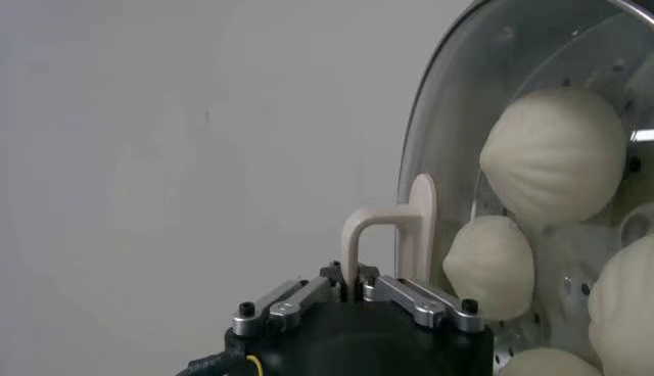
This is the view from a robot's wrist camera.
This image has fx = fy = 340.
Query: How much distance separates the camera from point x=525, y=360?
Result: 197 millimeters
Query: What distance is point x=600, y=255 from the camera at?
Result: 184 millimeters
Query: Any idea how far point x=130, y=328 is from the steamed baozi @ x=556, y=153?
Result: 553 millimeters
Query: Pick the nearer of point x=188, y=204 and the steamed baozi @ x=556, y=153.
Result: the steamed baozi @ x=556, y=153
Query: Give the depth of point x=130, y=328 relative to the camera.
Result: 480 millimeters
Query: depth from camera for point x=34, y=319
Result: 476 millimeters
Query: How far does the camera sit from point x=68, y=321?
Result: 478 millimeters
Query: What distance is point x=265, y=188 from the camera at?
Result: 475 millimeters
